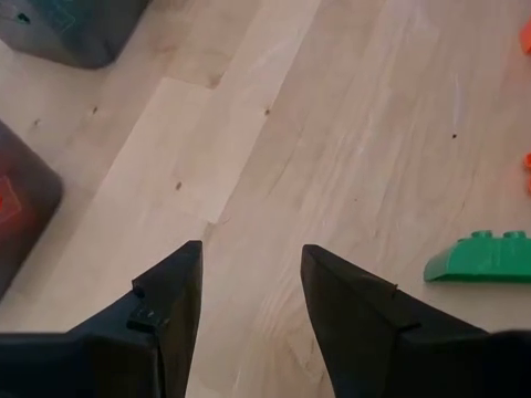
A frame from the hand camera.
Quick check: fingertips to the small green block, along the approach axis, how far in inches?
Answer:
2.7
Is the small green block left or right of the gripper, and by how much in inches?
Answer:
right 5.7
